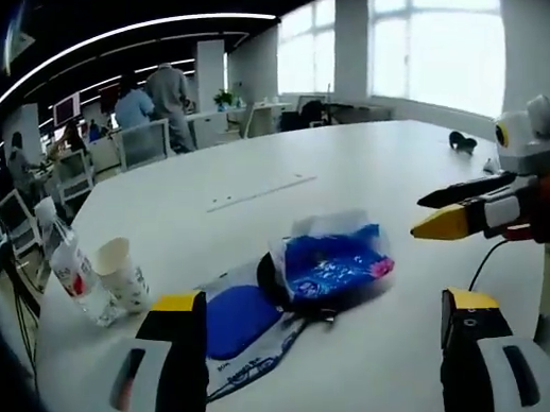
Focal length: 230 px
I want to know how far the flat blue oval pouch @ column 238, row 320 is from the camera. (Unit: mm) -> 223 mm.
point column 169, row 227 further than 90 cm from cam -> No.
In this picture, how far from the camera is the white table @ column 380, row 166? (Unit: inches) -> 24.4 in.
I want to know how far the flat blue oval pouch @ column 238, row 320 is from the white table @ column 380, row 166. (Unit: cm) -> 59.0 cm.
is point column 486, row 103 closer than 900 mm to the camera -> No.
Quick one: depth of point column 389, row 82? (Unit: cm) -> 221.2 cm.
